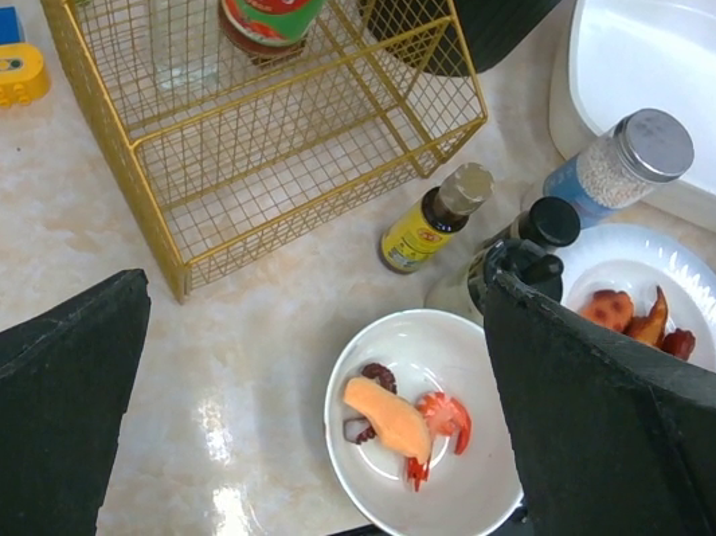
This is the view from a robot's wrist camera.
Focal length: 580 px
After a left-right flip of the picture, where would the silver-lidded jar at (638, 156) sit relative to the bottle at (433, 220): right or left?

Left

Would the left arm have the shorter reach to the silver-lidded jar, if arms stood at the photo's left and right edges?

No

